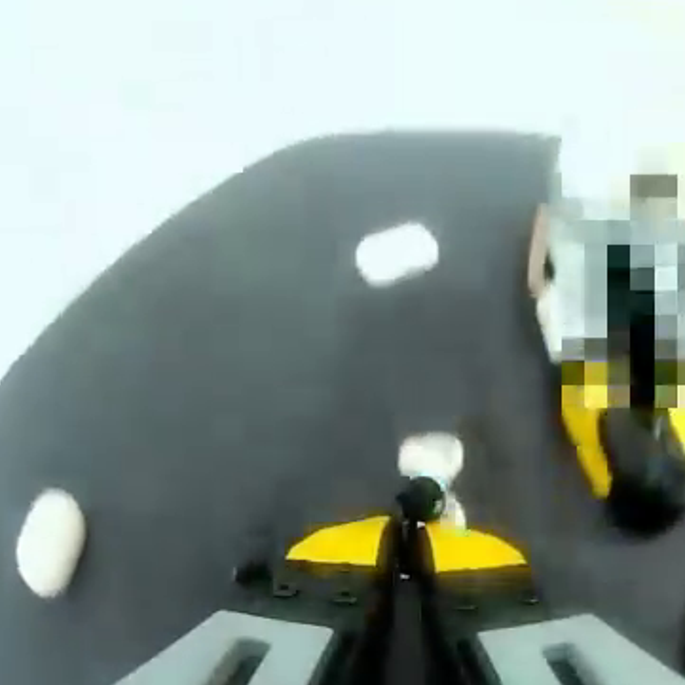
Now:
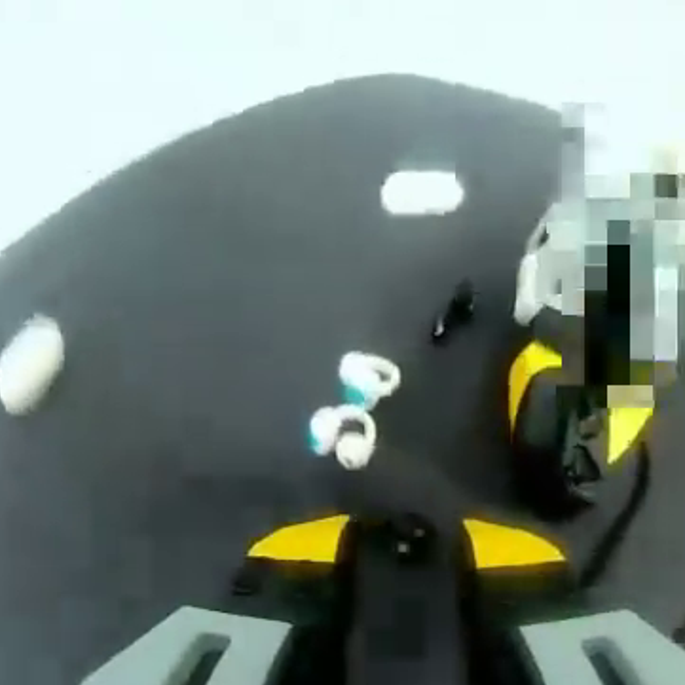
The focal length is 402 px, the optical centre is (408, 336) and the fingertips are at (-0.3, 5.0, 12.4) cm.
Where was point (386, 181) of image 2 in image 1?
[357, 250]
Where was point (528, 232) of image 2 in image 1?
[523, 270]
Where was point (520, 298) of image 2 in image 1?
[549, 340]
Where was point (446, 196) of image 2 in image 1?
[423, 253]
